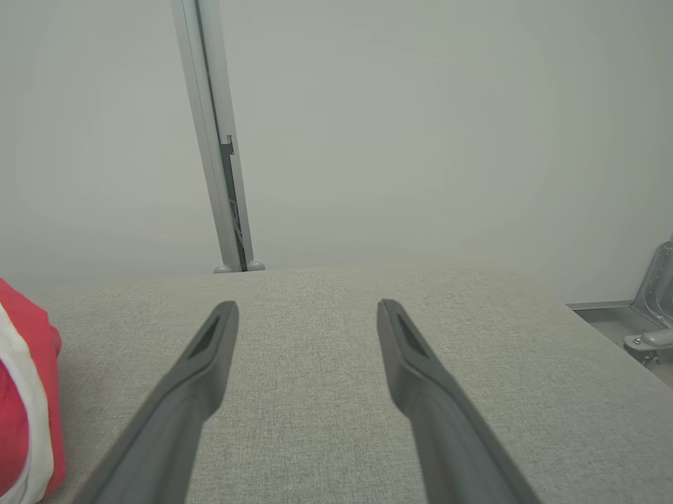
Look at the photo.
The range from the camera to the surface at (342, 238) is 0.760 metres.
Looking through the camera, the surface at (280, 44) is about 0.608 metres away.
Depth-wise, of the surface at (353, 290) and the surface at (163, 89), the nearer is the surface at (353, 290).
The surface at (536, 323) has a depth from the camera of 0.339 metres.
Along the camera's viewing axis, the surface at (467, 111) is 0.688 metres out.
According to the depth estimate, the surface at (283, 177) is 0.696 metres from the camera.
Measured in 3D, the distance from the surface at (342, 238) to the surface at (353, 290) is 0.373 metres.
